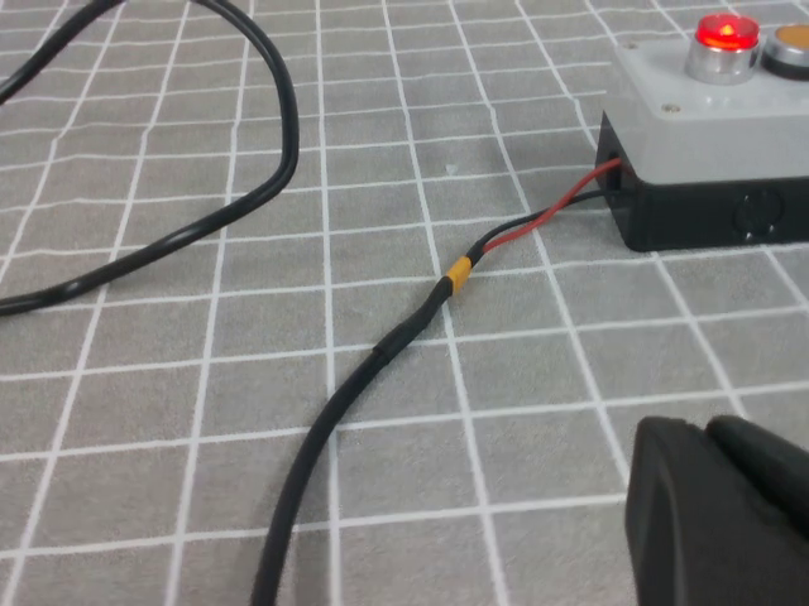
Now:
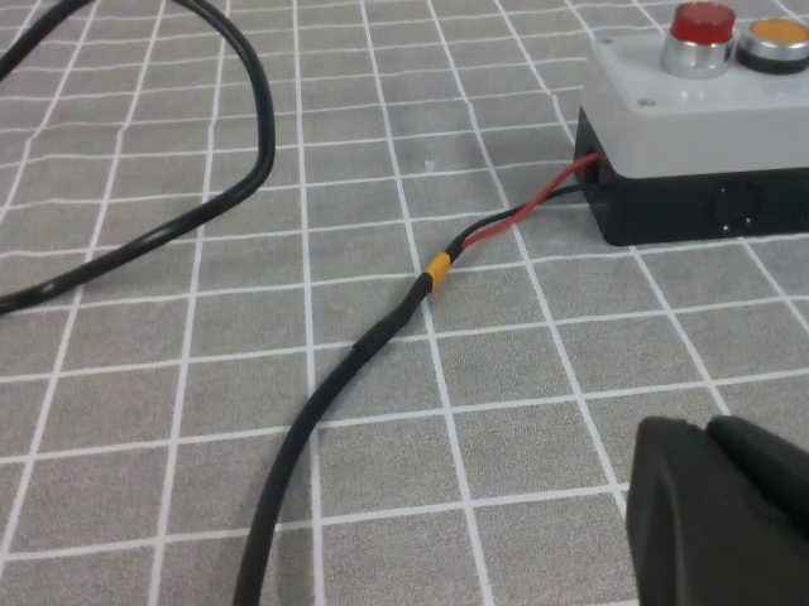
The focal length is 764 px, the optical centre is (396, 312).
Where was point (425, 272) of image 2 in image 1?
[445, 275]
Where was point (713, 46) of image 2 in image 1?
[738, 51]
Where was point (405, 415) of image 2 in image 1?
[423, 419]
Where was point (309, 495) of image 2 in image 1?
[327, 497]
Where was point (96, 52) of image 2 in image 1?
[121, 53]
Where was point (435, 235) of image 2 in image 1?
[455, 239]
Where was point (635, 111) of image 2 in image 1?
[659, 117]
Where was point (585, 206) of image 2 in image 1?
[607, 212]
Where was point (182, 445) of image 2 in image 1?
[202, 444]
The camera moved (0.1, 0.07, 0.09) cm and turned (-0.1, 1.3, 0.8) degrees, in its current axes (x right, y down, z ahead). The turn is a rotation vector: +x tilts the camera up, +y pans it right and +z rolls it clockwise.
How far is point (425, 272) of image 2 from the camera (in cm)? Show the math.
In image 1: (445, 275)
Lens distortion: small
Without the rotation = (445, 275) rotated by (0.1, -1.3, -0.8) degrees = (427, 273)
Parallax in x = 427 - 425 = 2 px, too small to triangulate
Estimated depth ≈ 31.8 cm
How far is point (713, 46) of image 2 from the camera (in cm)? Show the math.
In image 1: (738, 51)
Lens distortion: small
Without the rotation = (738, 51) rotated by (0.1, -1.3, -0.8) degrees = (714, 47)
Parallax in x = 714 - 713 = 1 px, too small to triangulate
Estimated depth ≈ 30.5 cm
